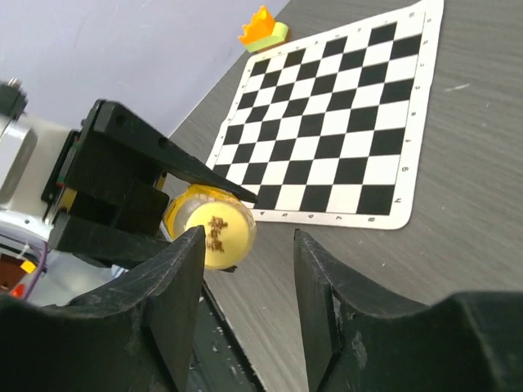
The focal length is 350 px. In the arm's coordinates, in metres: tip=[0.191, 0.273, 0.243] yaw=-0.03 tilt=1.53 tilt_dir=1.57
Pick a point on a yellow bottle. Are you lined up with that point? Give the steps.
Yellow bottle: pixel (205, 207)
Where the gripper would land if it went straight down: (405, 346)
Error right in the picture ≈ -0.017 m
Error up in the picture ≈ 0.018 m
Picture right, in the arm's axes = (cos(yaw), sin(yaw)) = (cos(-0.03), sin(-0.03)) = (1.000, -0.030)
Picture up, in the arm's axes = (-sin(yaw), cos(yaw)) = (0.030, 1.000)
Move = error right × picture right + error up × picture up = -0.017 × (1.000, -0.030) + 0.018 × (0.030, 1.000) = (-0.016, 0.019) m
New position = tip + move = (0.191, 0.273) + (-0.016, 0.019) = (0.175, 0.292) m
Length of the move = √((-0.016)² + 0.019²) = 0.025 m
Lined up (within 0.02 m)? 0.025 ≥ 0.02, so no
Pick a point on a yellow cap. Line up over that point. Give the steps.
Yellow cap: pixel (230, 233)
Where the gripper would land if it went straight down: (405, 346)
Error right in the picture ≈ -0.011 m
Error up in the picture ≈ 0.008 m
Picture right, in the arm's axes = (cos(yaw), sin(yaw)) = (cos(-0.03), sin(-0.03)) = (1.000, -0.030)
Picture up, in the arm's axes = (-sin(yaw), cos(yaw)) = (0.030, 1.000)
Move = error right × picture right + error up × picture up = -0.011 × (1.000, -0.030) + 0.008 × (0.030, 1.000) = (-0.011, 0.008) m
New position = tip + move = (0.191, 0.273) + (-0.011, 0.008) = (0.180, 0.281) m
Length of the move = √((-0.011)² + 0.008²) = 0.014 m
Lined up already (within 0.02 m)? 0.014 < 0.02, so yes
